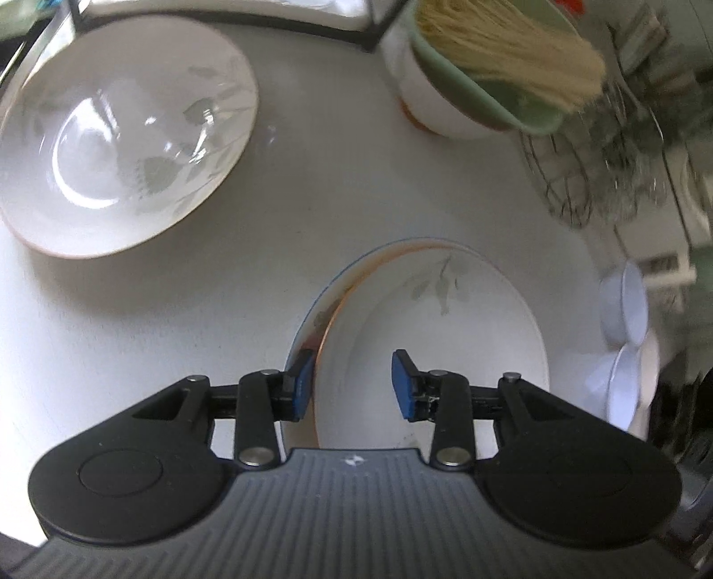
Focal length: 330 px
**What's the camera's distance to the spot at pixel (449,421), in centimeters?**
Its depth is about 7.4 cm.

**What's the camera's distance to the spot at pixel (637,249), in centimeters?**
Its depth is about 41.9 cm.

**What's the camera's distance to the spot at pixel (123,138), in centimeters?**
Its depth is about 17.1 cm.

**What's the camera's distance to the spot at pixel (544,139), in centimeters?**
Its depth is about 36.4 cm.

